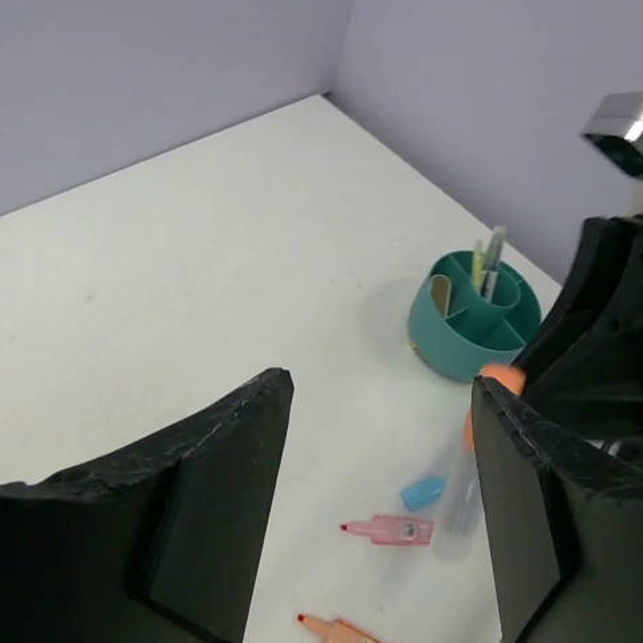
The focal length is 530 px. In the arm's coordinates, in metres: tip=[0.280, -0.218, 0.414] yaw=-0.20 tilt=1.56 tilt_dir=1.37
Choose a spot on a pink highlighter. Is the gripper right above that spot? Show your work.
Pink highlighter: at (386, 529)
Going straight down, the gripper lands at: (249, 621)
Offset right in the picture ~ 0.116 m
Offset up in the picture ~ 0.087 m
Picture right, in the arm's axes = (cos(yaw), sin(yaw)) = (cos(-0.20), sin(-0.20)) = (0.980, -0.199)
Picture up, in the arm's axes = (-sin(yaw), cos(yaw)) = (0.199, 0.980)
Move = offset right * picture right + offset up * picture up = 0.116 * (0.980, -0.199) + 0.087 * (0.199, 0.980) = (0.131, 0.062) m
Goal = tip + move = (0.280, -0.218) + (0.131, 0.062) = (0.411, -0.156) m
Length of the move = sqrt(0.131**2 + 0.062**2) = 0.145 m
Lined up (within 0.02 m)? 0.145 >= 0.02, so no
